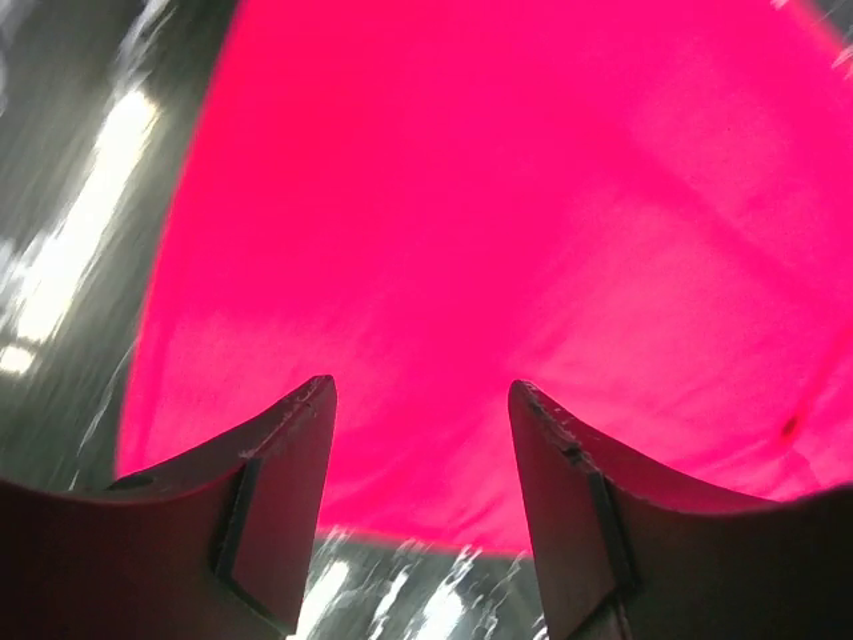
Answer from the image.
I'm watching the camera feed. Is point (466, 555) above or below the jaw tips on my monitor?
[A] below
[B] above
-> [A]
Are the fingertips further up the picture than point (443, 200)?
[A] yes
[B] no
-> [B]
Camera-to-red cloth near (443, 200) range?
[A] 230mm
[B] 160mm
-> [A]
